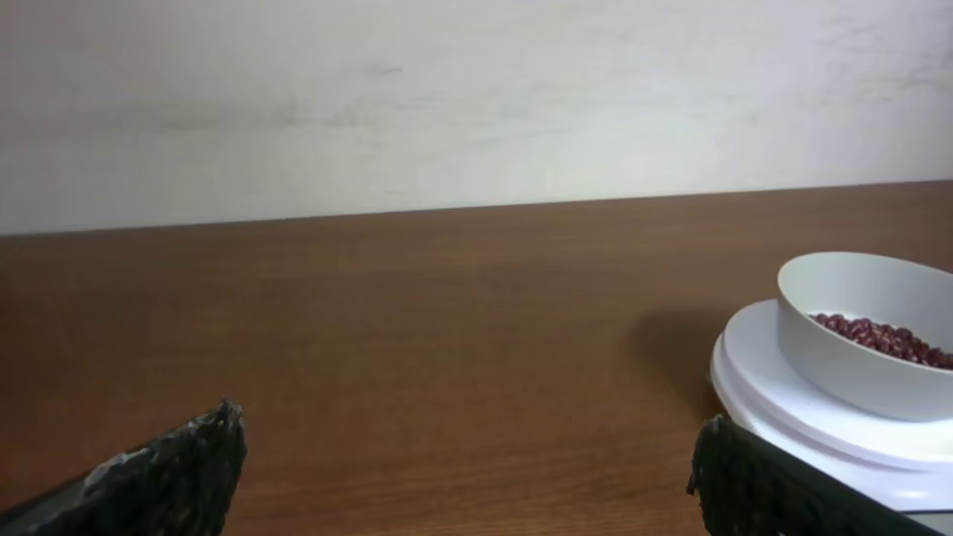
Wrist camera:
Report the distance the scale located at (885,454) lies ahead of the fingertips along the gripper's heading.
111 millimetres
Is the scale rightward of where the gripper currently is? Return a boolean.
true
in gripper-cam coordinates, is the scale an up move or a down move?
down
